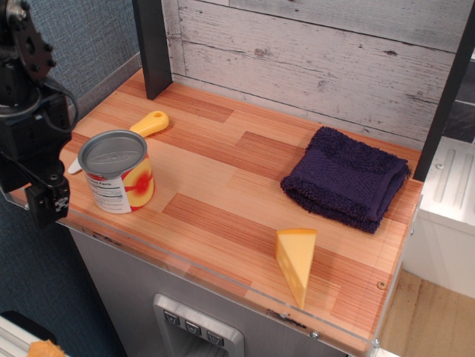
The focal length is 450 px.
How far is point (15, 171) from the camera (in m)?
0.379
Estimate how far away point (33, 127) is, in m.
0.318
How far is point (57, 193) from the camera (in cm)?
32.4
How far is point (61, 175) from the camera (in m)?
0.321
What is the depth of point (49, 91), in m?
0.316
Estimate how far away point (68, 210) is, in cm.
36.2
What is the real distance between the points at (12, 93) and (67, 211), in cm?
11.1
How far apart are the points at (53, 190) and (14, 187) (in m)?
0.079
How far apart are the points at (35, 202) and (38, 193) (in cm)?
0.8
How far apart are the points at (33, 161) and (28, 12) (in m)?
0.106
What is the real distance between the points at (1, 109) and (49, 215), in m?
0.098
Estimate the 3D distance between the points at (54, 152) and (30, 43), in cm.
8.4
